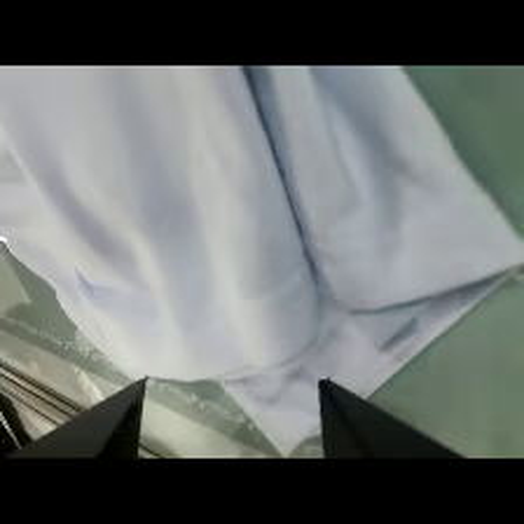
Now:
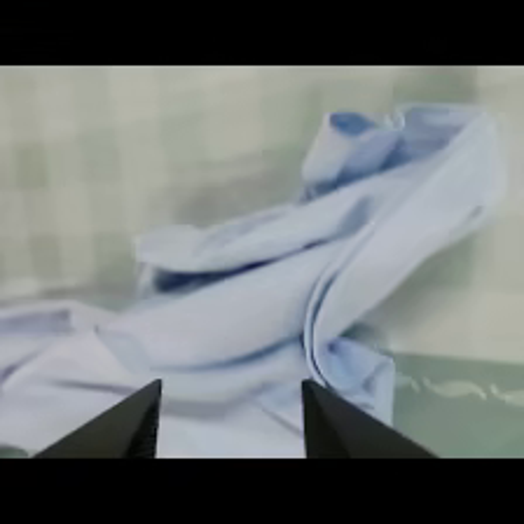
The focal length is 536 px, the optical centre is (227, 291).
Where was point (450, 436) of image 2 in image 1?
out of view
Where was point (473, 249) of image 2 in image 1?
out of view
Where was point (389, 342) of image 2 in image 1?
out of view
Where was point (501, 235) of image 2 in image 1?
out of view
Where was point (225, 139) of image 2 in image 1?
out of view
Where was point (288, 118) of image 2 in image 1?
out of view
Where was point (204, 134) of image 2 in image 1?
out of view
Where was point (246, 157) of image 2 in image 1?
out of view
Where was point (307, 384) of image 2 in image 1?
on the gripper
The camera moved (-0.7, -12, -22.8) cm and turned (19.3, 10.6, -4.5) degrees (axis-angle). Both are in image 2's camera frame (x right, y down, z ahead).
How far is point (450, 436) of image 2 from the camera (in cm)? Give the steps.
Match in image 1: out of view, so can't triangulate
Depth by eye ≈ 30.6 cm
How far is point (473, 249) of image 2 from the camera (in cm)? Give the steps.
Match in image 1: out of view, so can't triangulate
Depth by eye ≈ 27.2 cm
